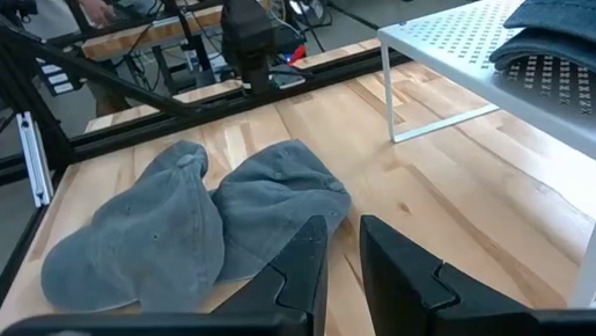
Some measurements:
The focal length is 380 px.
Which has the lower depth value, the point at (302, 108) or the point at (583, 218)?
The point at (583, 218)
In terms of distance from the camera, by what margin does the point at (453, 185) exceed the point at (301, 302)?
14.4 inches
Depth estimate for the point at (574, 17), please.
7.7 inches
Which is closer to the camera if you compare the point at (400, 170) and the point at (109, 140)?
The point at (400, 170)
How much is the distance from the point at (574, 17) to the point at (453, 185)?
10.0 inches
